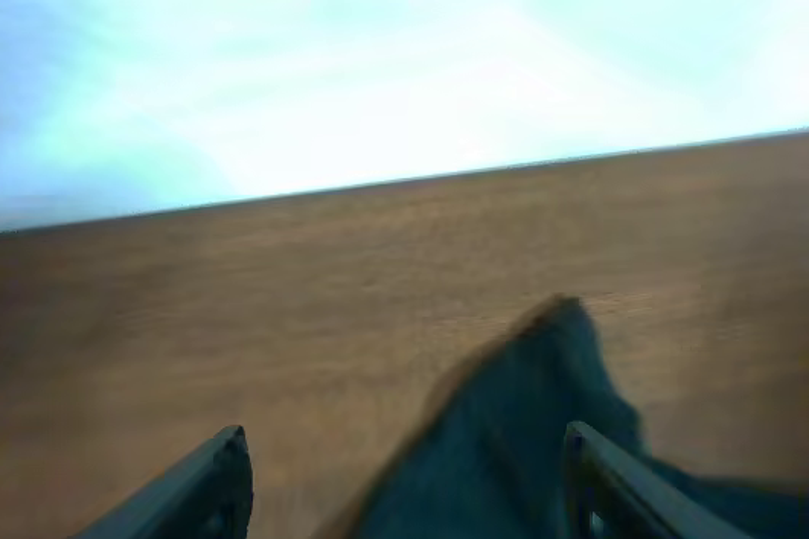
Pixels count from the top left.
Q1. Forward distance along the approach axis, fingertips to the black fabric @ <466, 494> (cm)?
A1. about 8.9 cm

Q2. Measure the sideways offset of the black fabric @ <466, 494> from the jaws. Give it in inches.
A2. right 1.0 in

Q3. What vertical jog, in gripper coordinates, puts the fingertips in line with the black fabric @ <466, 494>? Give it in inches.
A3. down 4.7 in

